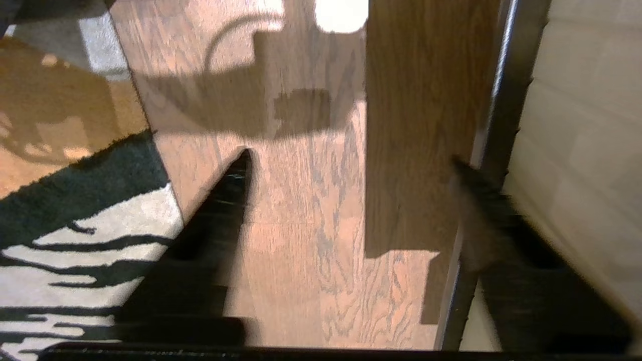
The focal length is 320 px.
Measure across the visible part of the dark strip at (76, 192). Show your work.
Actual span ≈ 8.9 cm
Edge pixels: (66, 168), (87, 217)
Span in the image = sqrt((87 - 66)^2 + (217 - 168)^2) = 53 px
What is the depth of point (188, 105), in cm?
43.0
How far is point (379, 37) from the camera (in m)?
0.37
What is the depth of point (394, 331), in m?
0.64
